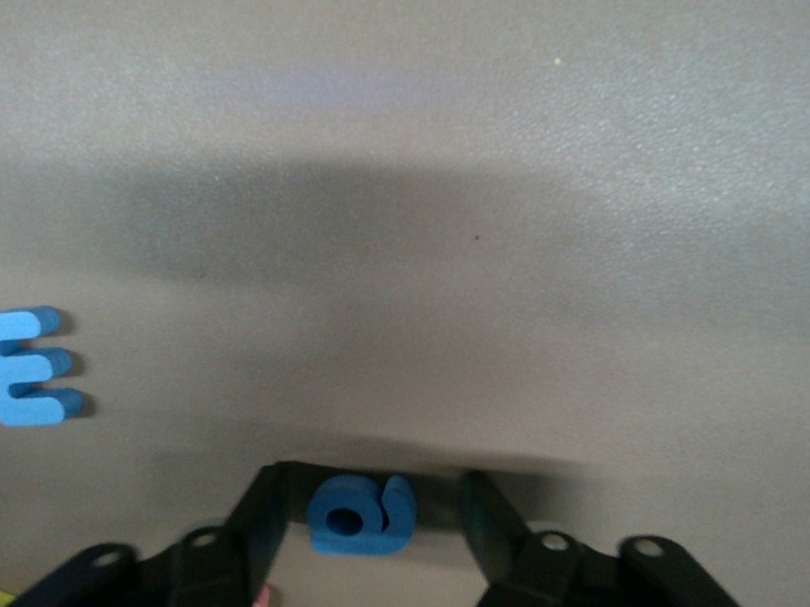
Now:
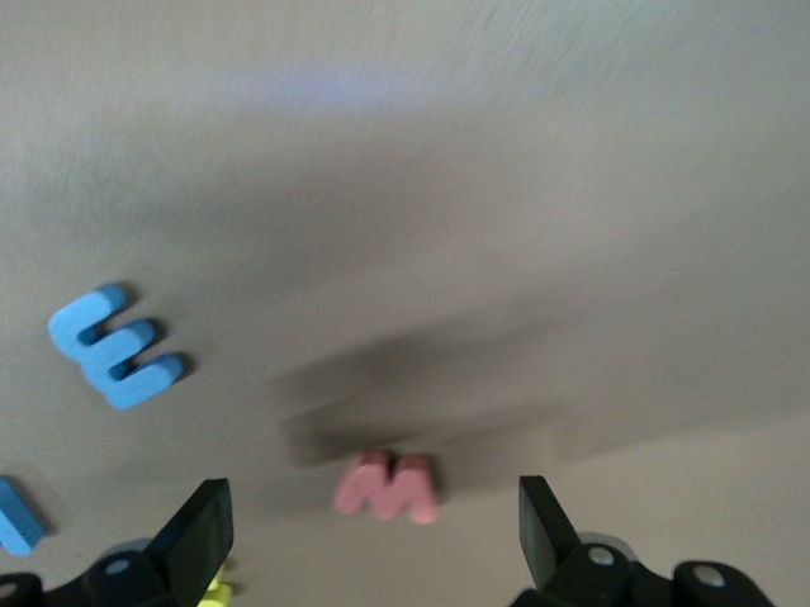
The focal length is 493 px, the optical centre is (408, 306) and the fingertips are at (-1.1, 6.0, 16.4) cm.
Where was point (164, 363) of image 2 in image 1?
[66, 397]
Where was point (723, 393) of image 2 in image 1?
out of view
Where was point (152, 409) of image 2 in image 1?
[35, 437]
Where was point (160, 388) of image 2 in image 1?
[52, 419]
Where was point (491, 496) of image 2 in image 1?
out of view
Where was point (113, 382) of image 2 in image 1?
[9, 397]
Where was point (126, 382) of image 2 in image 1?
[21, 402]
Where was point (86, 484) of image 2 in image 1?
out of view
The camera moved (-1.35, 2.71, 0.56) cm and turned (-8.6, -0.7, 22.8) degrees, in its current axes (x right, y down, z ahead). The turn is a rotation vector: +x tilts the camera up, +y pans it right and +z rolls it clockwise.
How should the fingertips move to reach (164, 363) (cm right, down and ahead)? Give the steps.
In image 1: (66, 397)
Lens distortion: small
Corrected for the turn = (66, 397) rotated by (8.6, 0.7, -22.8) degrees = (131, 442)
Disparity in y = 442 − 363 = 79 px
Pixels from centre = 442 − 306 = 136 px
Depth = (focal length × move down − pixels from centre × move ahead) ÷ disparity = (493 × 2.71 − 136 × 0.56) ÷ 79 = (1336.03 − 76.16) ÷ 79 = 1259.87 ÷ 79 = 15.9 cm
Right of the camera = (x − centre x) × depth ÷ focal length = (164 − 408) × 15.9 ÷ 493 = -7.9 cm
Down from the camera = (y − centre y) × depth ÷ focal length = (363 − 306) × 15.9 ÷ 493 = 1.8 cm
Offset = (right, down, depth) − fingertips = (-7.9, 1.8, 15.9) − (-1.1, 6.0, 16.4) = (-6.8, -4.2, -0.5) cm
If I closed now, would that point be between the fingertips? no
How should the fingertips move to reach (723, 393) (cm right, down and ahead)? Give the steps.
In image 1: out of view, so can't triangulate
Depth ≈ 16.2 cm
Right of the camera ≈ 10.5 cm
Down from the camera ≈ 2.9 cm
Offset = (right, down, depth) − fingertips = (10.5, 2.9, 16.2) − (-1.1, 6.0, 16.4) = (11.6, -3.1, -0.2) cm
If I closed now, would that point be between the fingertips? no
